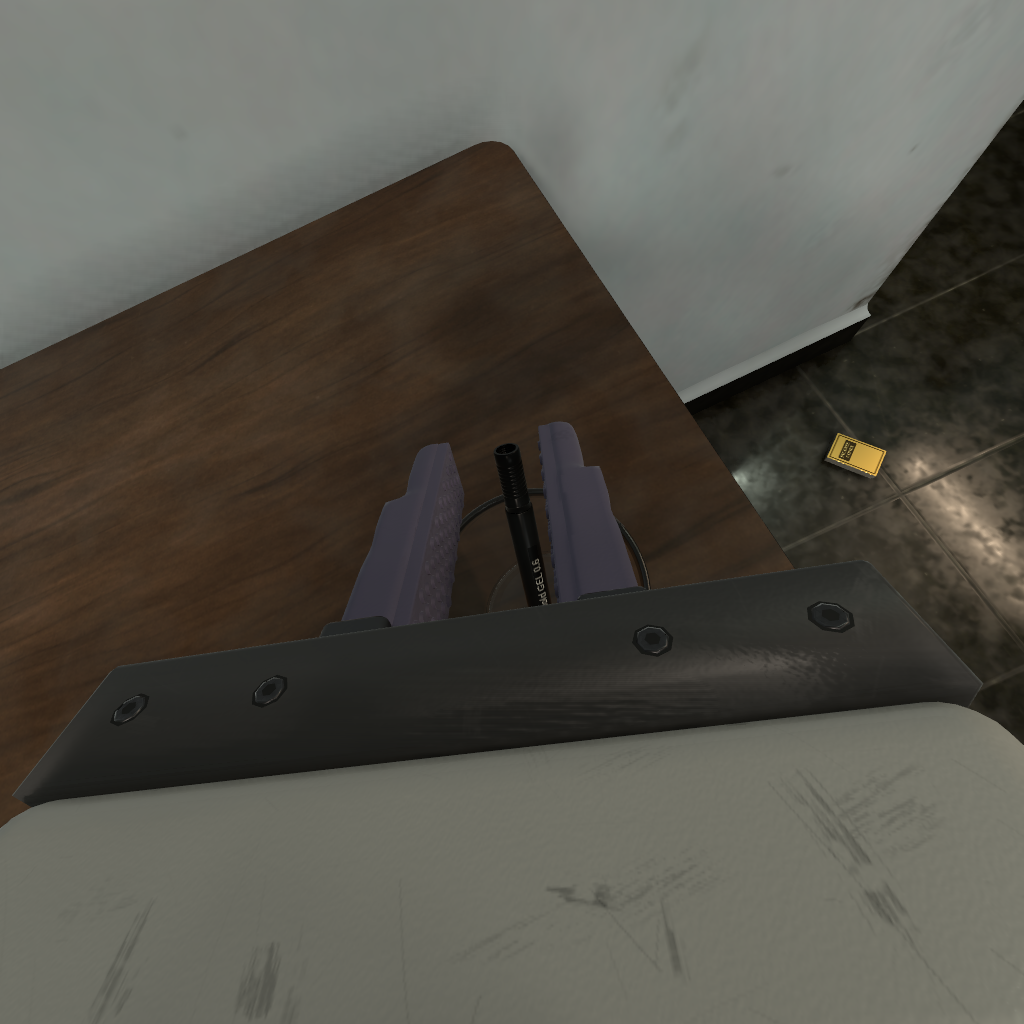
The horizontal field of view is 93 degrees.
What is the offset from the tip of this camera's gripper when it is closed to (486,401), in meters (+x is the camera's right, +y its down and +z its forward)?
(-0.012, -0.054, 0.152)

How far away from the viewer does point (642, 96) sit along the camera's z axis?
42.0 cm

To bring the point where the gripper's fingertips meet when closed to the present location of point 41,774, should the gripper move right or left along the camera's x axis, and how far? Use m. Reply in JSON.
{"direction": "left", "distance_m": 0.055}

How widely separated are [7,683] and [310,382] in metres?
0.260

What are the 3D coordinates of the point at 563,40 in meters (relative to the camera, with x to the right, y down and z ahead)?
(0.039, -0.353, 0.359)

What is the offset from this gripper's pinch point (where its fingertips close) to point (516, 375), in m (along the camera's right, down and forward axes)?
(0.007, -0.071, 0.155)

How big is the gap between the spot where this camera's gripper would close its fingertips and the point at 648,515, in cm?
14.0

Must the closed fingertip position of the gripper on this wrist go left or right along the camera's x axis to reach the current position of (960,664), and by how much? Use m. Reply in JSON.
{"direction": "right", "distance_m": 0.050}

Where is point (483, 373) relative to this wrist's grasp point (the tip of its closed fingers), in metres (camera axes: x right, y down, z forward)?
(-0.015, -0.074, 0.159)

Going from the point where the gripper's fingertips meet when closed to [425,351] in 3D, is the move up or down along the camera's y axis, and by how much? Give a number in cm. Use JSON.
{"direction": "up", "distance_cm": 9.2}

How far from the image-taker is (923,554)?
925 millimetres

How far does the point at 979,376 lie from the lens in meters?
1.014

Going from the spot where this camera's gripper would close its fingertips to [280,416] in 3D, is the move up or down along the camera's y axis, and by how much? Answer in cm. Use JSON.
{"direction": "up", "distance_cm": 4.8}

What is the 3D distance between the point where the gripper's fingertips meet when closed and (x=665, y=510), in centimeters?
14.5

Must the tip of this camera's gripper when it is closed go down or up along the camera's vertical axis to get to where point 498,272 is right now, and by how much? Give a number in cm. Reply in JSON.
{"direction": "up", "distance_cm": 15.1}

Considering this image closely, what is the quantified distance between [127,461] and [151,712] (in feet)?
1.147

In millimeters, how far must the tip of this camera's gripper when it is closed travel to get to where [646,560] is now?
138

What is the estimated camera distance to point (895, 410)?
101.9cm

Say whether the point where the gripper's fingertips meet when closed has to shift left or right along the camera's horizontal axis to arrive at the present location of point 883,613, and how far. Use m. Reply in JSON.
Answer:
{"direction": "right", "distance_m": 0.047}

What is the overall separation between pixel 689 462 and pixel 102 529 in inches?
14.81
